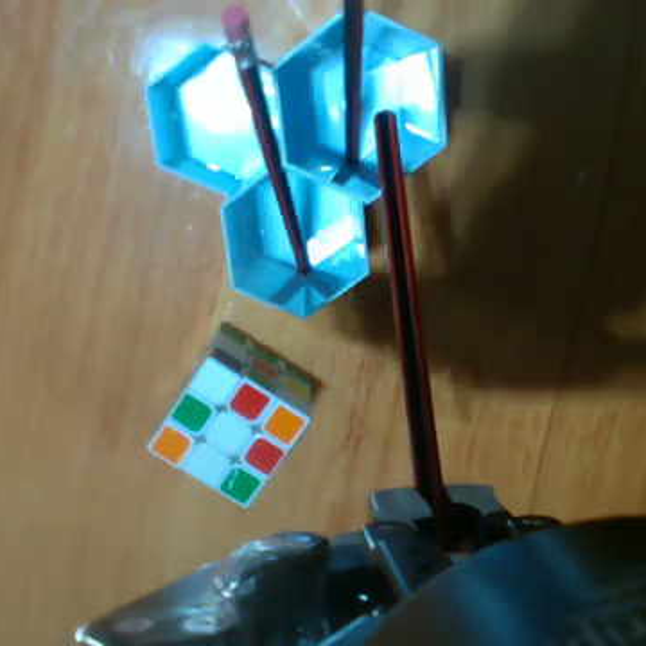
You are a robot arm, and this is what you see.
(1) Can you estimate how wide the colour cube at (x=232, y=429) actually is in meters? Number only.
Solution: 0.055
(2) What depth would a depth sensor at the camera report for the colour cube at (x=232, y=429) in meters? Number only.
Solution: 0.369
